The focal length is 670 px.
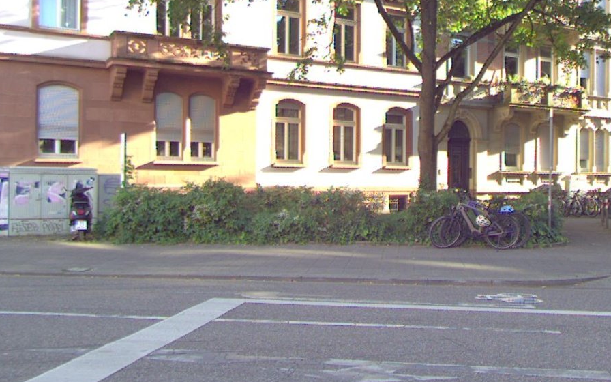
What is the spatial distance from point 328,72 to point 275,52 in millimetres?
2326

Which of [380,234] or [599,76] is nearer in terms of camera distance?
[380,234]

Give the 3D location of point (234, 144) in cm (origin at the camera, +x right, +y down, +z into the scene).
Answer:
(-246, -157, 2379)

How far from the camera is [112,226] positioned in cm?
1550

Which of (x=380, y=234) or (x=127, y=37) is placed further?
(x=127, y=37)

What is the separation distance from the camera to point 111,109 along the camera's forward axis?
21.9m

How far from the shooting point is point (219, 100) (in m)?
23.4

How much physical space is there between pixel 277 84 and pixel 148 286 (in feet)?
52.3

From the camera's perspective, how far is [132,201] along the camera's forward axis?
15374 millimetres

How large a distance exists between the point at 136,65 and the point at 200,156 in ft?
11.6

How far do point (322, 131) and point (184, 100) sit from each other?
5.43 metres

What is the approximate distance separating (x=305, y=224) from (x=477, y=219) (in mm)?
3747

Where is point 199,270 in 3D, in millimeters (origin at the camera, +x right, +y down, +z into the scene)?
(-1708, 1243, 11125)

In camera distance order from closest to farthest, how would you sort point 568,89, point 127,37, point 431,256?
point 431,256 < point 127,37 < point 568,89

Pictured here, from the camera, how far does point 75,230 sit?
595 inches

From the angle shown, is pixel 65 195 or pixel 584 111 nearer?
pixel 65 195

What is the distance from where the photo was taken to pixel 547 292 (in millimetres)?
9098

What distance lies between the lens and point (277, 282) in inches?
399

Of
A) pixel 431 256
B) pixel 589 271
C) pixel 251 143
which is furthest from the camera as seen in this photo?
pixel 251 143

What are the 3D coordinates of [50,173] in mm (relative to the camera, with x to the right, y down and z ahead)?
(-6254, -414, 16988)

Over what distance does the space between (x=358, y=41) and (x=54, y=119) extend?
1153 cm

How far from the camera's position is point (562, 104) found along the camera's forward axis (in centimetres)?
2976

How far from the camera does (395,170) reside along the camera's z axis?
2715cm
